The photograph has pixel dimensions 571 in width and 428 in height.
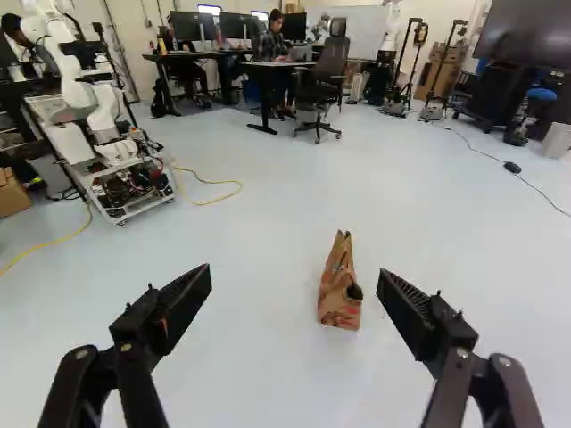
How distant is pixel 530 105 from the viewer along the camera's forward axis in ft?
9.930

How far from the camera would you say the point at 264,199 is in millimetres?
1721

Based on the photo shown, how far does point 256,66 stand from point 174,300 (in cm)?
267.8

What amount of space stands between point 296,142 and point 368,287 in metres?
2.139

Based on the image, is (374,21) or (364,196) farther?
(374,21)

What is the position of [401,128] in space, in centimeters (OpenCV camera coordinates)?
(167.8, -145.9, 327.9)

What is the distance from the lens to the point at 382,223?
152.5 centimetres

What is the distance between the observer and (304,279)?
115.0 centimetres

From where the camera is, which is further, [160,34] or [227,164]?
[160,34]

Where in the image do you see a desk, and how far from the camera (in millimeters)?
(268, 65), 2120 millimeters

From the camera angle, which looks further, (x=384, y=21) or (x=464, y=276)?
(x=384, y=21)

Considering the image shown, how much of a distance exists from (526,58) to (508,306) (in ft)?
13.333

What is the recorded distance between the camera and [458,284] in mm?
1144

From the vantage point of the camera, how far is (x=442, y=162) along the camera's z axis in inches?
92.75

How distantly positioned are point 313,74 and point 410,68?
3517 millimetres

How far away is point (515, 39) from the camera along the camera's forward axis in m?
3.061

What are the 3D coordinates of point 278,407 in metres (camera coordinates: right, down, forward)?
(-0.051, 0.652, 0.741)

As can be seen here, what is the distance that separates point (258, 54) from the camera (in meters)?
3.137
